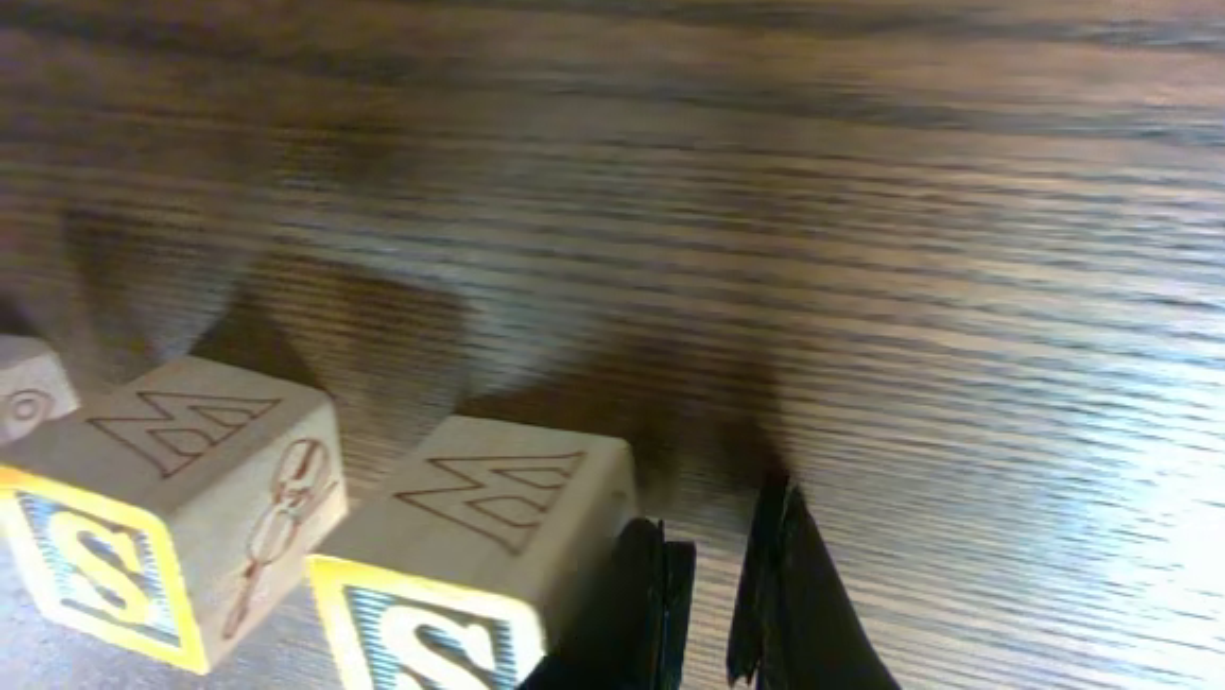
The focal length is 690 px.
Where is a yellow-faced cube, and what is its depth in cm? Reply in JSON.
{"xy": [173, 491], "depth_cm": 8.8}
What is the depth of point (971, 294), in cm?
7.7
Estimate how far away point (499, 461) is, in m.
0.094
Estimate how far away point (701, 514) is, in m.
0.100
